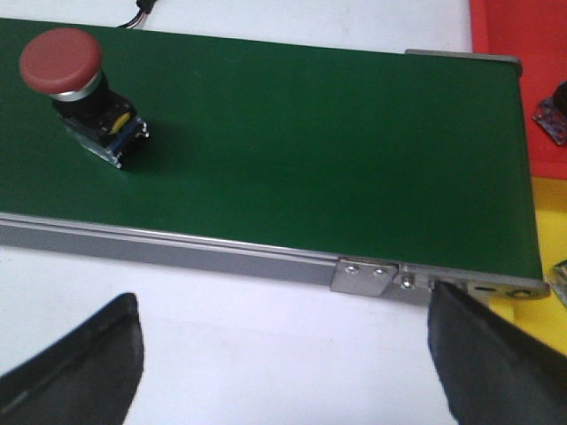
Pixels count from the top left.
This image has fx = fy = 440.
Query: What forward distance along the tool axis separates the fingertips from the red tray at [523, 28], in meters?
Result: 0.333 m
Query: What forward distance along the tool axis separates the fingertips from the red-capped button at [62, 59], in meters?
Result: 0.113 m
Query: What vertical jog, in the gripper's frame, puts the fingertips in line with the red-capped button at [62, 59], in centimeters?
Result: up 6.1 cm
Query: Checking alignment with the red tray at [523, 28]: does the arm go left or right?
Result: right
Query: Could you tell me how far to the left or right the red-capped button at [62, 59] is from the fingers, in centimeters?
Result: left 10.4 cm
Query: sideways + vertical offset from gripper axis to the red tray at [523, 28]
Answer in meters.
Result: right 0.215 m / up 0.078 m
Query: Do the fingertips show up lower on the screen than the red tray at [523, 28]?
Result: yes
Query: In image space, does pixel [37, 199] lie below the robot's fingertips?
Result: no
